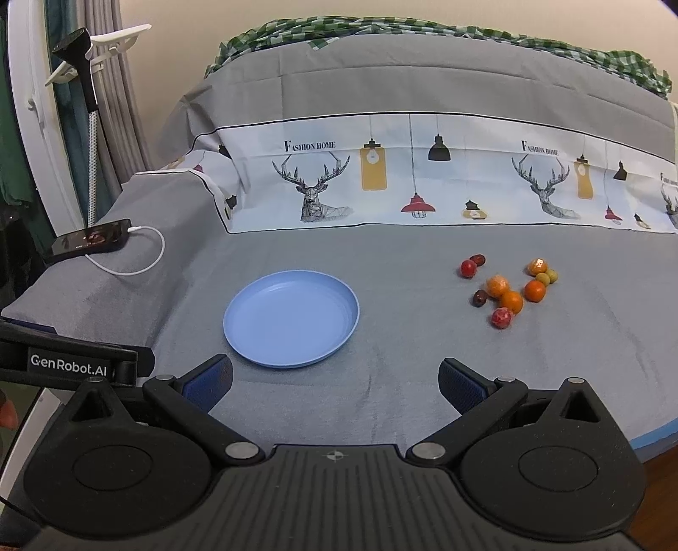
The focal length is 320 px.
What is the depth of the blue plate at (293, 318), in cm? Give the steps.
True size ≈ 20.2 cm
Edges: (223, 319), (358, 319)
Size in the image = 358 − 223 = 135 px
Depth = focal length × true size ÷ size in the image = 320 × 20.2 ÷ 135 = 47.9 cm
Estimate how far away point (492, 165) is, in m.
0.707
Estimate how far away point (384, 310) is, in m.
0.485
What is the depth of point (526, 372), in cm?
35.7
